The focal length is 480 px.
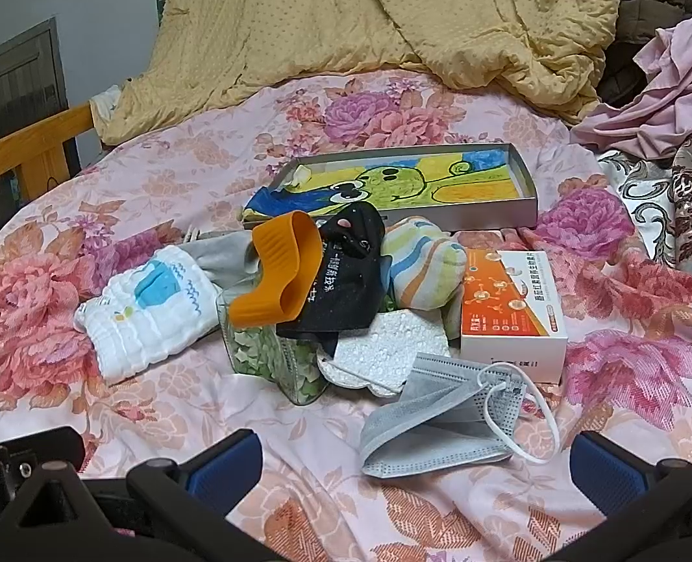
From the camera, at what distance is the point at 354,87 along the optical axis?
86.4 centimetres

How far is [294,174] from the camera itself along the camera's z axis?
2.450 feet

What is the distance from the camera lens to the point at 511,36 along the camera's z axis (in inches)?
30.55

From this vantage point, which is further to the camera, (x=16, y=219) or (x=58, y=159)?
(x=58, y=159)

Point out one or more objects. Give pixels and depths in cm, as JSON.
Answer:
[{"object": "blue whale", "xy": [158, 285], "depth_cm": 39.3}, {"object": "striped sock", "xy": [424, 266], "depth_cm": 35.0}, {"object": "black cloth", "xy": [346, 283], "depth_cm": 33.7}, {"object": "orange-white box", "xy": [507, 315], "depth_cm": 33.0}, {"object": "cartoon drawing", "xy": [410, 186], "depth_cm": 67.7}, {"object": "green-patterned bag", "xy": [268, 352], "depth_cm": 36.6}]

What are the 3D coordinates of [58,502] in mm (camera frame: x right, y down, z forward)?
(-56, 39, 72)

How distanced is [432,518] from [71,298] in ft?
1.340

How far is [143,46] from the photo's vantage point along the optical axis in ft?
4.457

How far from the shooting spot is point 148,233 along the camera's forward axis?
0.538 metres

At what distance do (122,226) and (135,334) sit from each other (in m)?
0.249

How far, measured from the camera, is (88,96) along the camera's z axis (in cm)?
147.4

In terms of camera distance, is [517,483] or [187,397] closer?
[517,483]

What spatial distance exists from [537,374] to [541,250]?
6.10 inches

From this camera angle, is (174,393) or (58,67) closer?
(174,393)

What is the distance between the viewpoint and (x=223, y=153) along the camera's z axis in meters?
0.789

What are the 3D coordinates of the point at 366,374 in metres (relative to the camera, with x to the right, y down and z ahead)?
(0.013, 0.064, 0.324)

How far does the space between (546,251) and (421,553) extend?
302 mm

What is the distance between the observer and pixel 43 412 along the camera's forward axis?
299 mm
